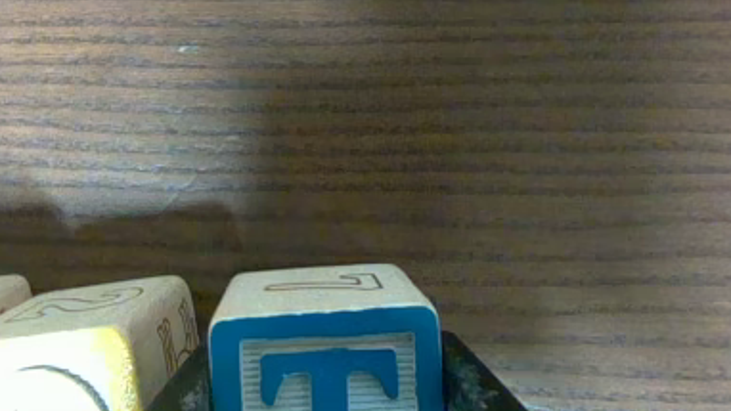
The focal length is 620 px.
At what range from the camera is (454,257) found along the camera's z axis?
0.112m

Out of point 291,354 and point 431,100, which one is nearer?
point 291,354

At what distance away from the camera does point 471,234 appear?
111 mm

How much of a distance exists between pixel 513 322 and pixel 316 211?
0.040 metres

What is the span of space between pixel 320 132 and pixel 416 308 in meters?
0.040

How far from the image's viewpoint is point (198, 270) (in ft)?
0.367

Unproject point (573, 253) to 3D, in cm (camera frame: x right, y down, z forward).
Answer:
(3.6, 0.8, 11.2)

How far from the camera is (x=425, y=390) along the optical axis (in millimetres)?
83

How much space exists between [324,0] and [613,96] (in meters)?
0.052

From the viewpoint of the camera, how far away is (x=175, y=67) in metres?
0.108

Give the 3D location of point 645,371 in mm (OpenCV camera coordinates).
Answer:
(49, 29, 114)

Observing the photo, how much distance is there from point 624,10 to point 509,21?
19 millimetres

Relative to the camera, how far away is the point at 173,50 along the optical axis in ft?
0.352

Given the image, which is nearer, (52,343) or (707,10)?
(52,343)

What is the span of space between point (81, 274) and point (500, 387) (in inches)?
3.03

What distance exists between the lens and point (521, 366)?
11.4 centimetres

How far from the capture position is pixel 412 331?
8.2 cm

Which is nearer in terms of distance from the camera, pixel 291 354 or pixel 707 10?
pixel 291 354

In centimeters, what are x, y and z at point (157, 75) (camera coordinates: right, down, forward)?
(-3.7, -2.3, 10.8)

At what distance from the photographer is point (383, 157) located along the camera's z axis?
0.360 feet

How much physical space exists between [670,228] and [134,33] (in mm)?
100
